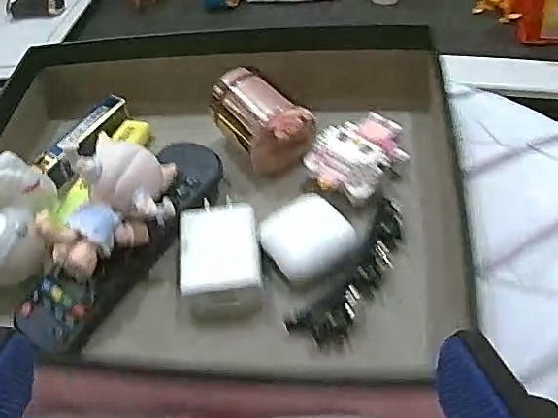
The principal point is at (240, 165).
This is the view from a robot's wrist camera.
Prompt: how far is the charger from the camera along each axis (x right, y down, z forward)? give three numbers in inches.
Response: (-0.2, 1.6, 11.5)

